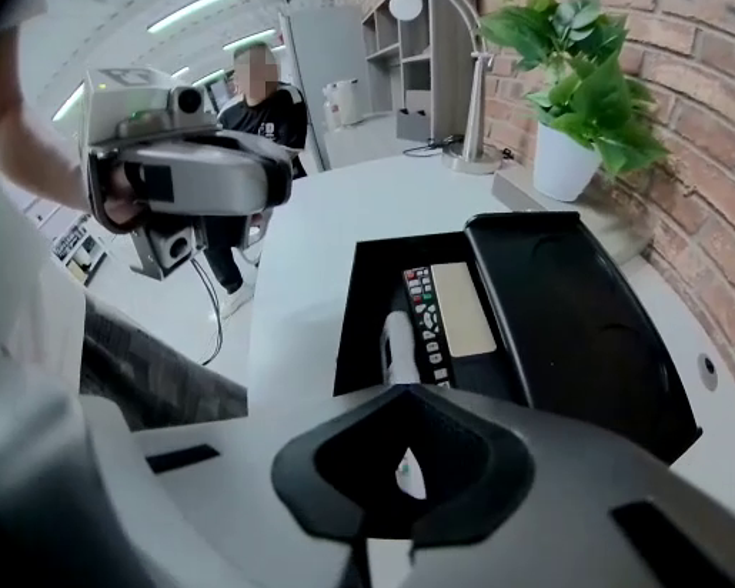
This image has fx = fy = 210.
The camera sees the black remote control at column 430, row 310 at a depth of 0.193 m.
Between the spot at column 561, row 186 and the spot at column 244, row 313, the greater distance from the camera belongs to the spot at column 244, row 313.
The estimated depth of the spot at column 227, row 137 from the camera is 0.121 m.
